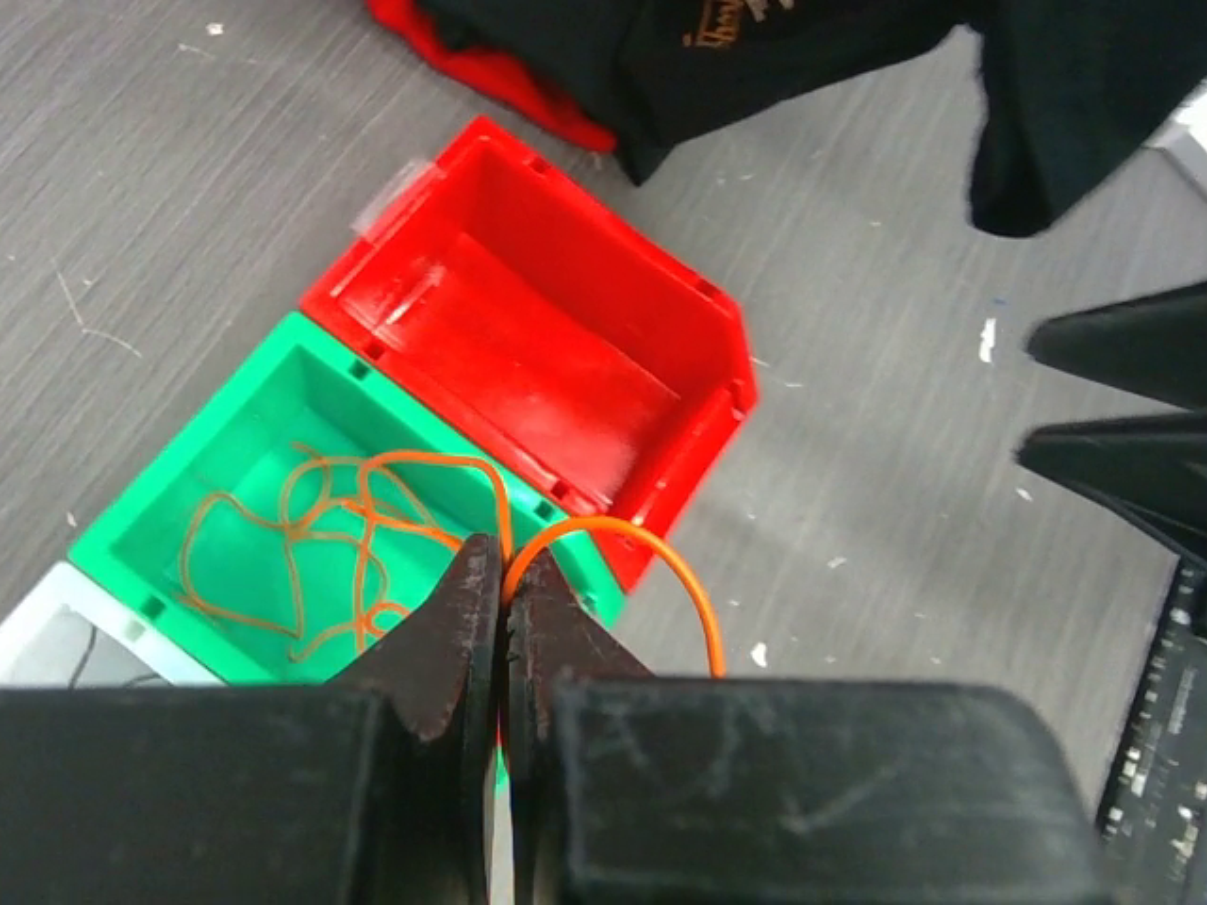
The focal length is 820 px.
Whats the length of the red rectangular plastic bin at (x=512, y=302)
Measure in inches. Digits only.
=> 7.1
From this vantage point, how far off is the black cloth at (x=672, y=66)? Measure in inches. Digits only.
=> 14.3
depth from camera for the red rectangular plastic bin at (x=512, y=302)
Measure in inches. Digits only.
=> 16.2
